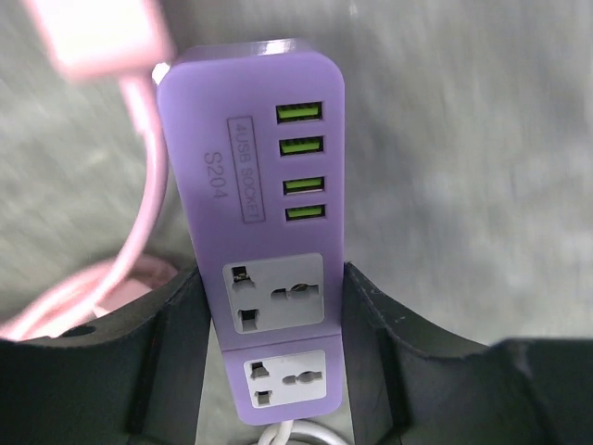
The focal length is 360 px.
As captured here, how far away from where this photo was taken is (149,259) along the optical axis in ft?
0.564

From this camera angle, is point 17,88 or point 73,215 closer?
point 17,88

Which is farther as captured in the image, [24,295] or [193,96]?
[24,295]

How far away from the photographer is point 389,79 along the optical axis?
0.432ft

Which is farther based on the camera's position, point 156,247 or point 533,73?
point 156,247

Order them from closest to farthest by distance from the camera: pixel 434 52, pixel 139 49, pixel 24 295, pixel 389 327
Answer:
pixel 389 327 < pixel 139 49 < pixel 434 52 < pixel 24 295

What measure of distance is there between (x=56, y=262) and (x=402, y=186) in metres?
0.167

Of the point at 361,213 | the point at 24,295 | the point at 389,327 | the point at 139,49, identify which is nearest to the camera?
the point at 389,327

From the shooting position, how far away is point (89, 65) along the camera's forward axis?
105mm

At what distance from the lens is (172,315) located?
0.293 feet

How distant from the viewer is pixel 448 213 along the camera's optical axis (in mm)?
158

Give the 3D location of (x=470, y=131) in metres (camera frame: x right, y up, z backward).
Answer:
(0.068, 0.036, -0.140)

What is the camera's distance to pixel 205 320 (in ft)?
0.396

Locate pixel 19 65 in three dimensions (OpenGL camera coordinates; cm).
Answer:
(-10.2, 5.9, -13.2)

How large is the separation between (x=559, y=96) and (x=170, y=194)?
0.158m

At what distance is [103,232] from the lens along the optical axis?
16.7 cm

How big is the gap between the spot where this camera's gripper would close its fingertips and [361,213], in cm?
4.3

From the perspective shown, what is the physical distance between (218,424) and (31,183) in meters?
0.182

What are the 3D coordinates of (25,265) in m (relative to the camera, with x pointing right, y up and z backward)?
(-0.133, -0.020, -0.177)

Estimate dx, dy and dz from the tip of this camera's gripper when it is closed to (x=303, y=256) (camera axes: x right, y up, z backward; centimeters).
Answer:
(0.9, 0.7, 3.1)

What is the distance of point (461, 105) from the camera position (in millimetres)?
136

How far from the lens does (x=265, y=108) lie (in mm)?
93

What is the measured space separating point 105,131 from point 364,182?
0.351 ft

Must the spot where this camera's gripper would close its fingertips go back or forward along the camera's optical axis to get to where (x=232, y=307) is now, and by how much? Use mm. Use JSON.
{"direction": "back", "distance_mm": 25}

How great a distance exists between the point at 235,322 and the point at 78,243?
9.5 cm

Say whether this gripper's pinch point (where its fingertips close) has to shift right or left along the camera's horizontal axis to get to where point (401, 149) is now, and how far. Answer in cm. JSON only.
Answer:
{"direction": "right", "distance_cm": 4.8}

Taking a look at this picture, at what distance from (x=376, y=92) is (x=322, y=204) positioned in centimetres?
5.3
